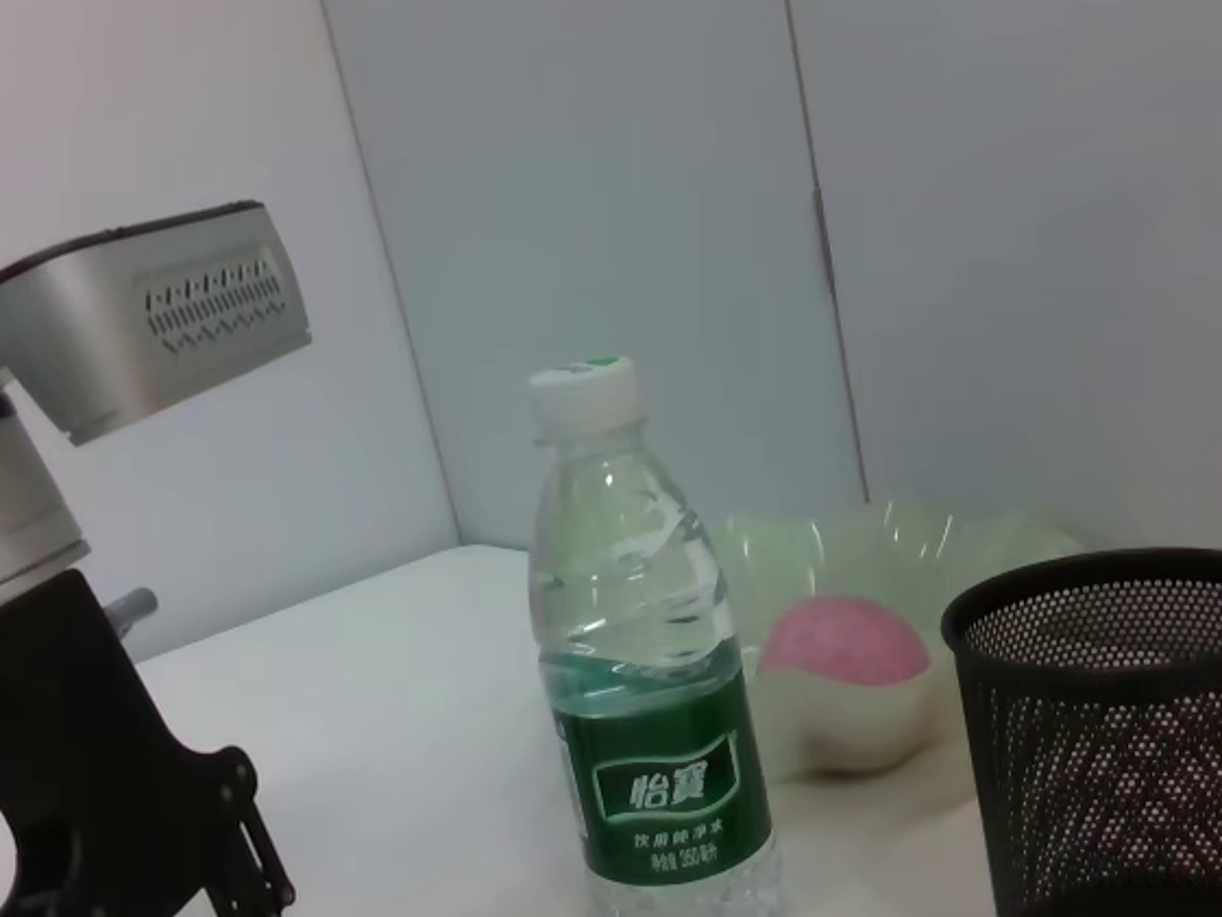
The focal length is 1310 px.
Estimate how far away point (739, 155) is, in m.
0.645
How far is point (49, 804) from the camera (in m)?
0.328
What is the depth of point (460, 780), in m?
0.557
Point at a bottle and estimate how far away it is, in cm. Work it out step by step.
Position in the image: (628, 602)
Endpoints: (545, 682), (735, 642)
Apparent span = sqrt((735 - 545)**2 + (682 - 642)**2) = 194 px
Physical span ~ 5.6 cm
Distance from the camera = focal length * physical span / apparent span = 1310 * 5.6 / 194 = 37.8 cm
